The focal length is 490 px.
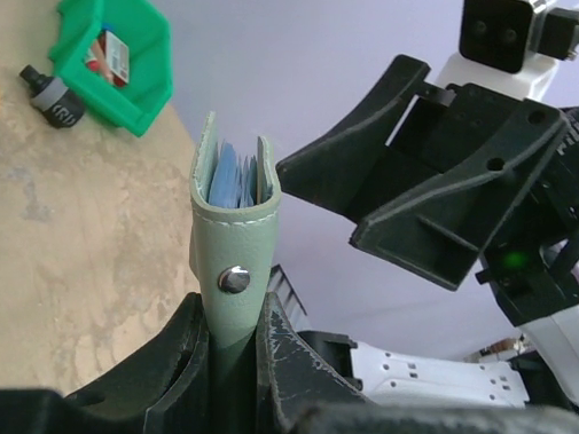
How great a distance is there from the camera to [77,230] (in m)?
0.46

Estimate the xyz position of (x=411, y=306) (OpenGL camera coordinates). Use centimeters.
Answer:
(19.3, -14.3, -79.7)

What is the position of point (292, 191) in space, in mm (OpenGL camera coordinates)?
(1, 13, -255)

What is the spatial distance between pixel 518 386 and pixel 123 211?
1.526ft

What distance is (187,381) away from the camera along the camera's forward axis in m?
0.08

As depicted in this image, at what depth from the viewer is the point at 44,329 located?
15.28 inches

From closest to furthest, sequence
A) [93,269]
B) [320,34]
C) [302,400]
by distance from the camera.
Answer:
[302,400]
[93,269]
[320,34]

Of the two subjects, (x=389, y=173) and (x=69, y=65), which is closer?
(x=389, y=173)

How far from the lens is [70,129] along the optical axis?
0.51 metres

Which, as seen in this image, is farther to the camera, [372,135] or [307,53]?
[307,53]

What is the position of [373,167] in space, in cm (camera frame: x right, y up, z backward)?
(4.9, 2.9, -29.3)

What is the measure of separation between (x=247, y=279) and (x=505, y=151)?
181mm

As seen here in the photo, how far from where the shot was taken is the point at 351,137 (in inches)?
10.46

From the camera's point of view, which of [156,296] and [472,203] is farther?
[156,296]

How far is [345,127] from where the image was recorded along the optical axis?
266 millimetres

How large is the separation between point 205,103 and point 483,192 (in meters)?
0.58

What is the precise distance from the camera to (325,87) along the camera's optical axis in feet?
2.35

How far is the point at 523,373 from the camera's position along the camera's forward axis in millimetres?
541

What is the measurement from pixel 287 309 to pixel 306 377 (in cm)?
72.0

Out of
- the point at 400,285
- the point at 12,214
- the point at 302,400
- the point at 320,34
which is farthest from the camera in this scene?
the point at 400,285

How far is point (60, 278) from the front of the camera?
16.63 inches

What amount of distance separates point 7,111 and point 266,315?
0.44 m

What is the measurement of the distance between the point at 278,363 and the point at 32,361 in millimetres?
352
